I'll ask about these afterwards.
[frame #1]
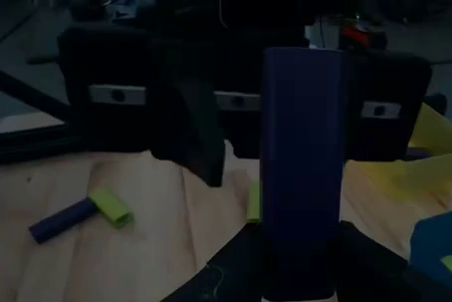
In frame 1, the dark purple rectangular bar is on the right.
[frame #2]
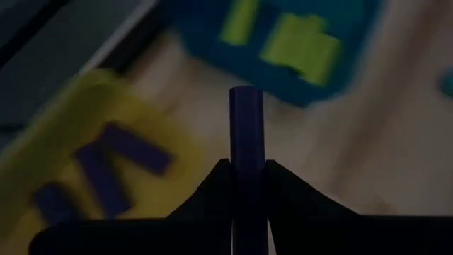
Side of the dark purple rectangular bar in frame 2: left.
